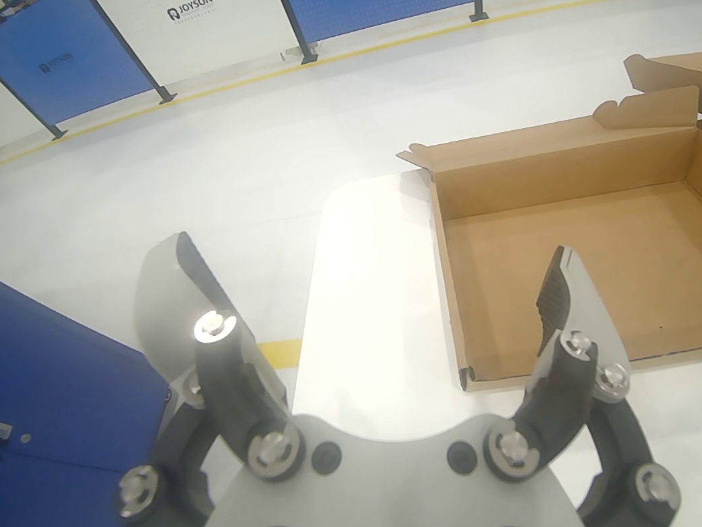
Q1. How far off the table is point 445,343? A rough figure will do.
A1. 0 inches

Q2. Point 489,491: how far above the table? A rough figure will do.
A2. 10 inches

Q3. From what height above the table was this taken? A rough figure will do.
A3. 13 inches

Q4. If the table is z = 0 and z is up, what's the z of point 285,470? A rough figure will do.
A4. 10 inches

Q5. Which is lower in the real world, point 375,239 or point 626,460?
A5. point 375,239

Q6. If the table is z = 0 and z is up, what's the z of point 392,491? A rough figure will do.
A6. 10 inches

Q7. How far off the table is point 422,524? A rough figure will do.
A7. 10 inches

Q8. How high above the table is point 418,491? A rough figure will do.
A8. 10 inches

